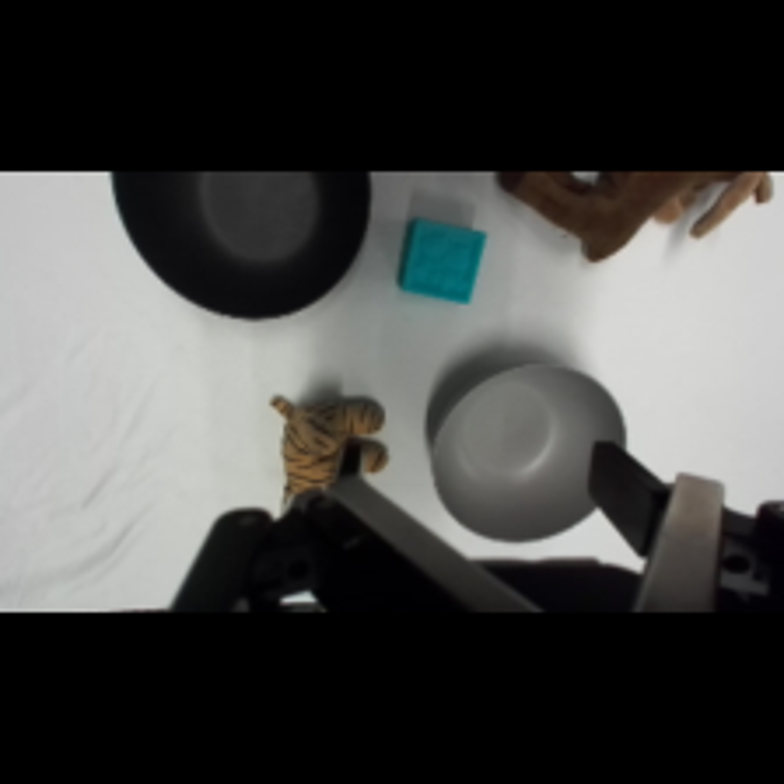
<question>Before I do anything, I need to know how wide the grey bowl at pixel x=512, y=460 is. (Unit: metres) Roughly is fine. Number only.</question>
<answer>0.18</answer>
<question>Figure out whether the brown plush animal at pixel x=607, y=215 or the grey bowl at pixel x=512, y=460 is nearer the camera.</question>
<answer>brown plush animal</answer>
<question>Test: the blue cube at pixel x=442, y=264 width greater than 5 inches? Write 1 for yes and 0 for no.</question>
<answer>0</answer>
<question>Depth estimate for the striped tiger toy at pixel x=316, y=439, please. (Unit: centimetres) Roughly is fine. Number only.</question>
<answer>37</answer>
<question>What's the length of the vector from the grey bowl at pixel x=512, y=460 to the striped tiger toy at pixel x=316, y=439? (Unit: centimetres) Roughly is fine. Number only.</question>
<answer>20</answer>
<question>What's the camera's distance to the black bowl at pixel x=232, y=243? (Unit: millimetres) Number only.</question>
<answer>356</answer>
